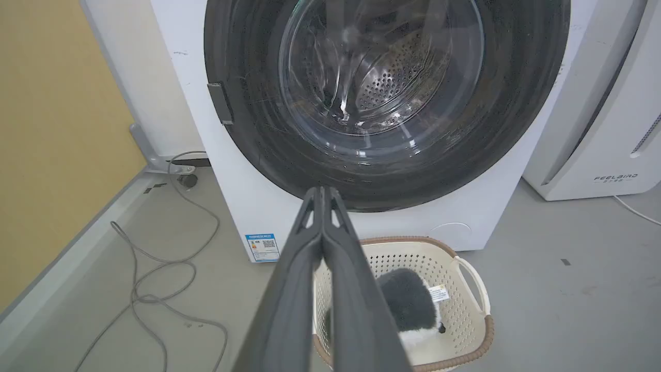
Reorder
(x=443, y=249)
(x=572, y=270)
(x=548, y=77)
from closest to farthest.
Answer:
(x=548, y=77)
(x=443, y=249)
(x=572, y=270)

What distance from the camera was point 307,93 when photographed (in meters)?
0.427

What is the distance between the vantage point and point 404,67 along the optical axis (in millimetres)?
415

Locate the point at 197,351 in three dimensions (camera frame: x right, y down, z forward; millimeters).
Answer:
(-280, 370, 529)

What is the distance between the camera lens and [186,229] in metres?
0.826

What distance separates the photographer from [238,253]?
72.7 cm

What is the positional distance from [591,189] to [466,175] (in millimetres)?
657

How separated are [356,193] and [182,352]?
1.674 feet

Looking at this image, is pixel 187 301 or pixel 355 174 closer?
pixel 355 174

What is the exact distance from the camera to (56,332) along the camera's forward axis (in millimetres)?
576

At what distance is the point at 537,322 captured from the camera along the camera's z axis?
517mm

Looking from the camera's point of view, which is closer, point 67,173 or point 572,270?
point 572,270

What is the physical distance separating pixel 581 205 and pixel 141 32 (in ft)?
4.982

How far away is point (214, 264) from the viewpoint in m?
0.706

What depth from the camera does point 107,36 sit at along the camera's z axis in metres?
0.781

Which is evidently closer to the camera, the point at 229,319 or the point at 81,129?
the point at 229,319

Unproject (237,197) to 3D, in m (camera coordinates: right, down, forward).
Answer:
(-0.184, 0.036, 0.518)

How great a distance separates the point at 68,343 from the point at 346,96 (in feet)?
2.778

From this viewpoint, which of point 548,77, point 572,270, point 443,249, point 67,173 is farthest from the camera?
point 67,173

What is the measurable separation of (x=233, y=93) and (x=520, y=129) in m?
0.440

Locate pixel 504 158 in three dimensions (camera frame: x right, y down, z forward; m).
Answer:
(0.335, -0.040, 0.465)

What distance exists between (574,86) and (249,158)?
2.778 ft

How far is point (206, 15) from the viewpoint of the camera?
304 mm
